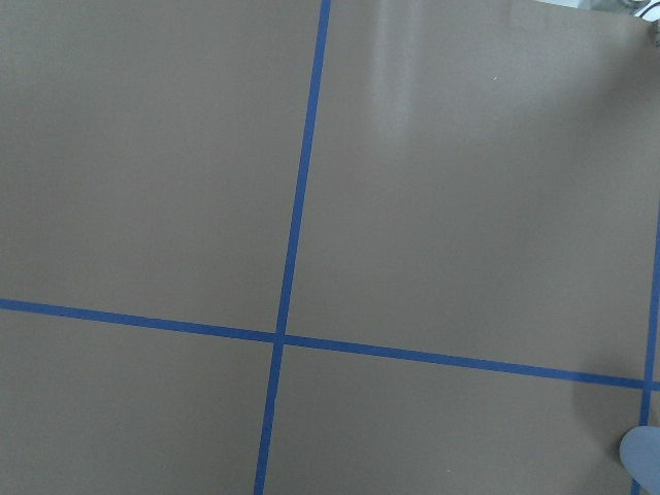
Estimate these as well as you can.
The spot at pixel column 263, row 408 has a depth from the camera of 49.1 cm.
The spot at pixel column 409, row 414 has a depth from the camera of 50.1 cm.
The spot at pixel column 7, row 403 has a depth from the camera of 47.5 cm.
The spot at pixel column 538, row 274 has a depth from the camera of 51.4 cm.
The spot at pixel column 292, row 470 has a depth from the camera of 49.1 cm.
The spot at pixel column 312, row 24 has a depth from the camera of 50.7 cm.
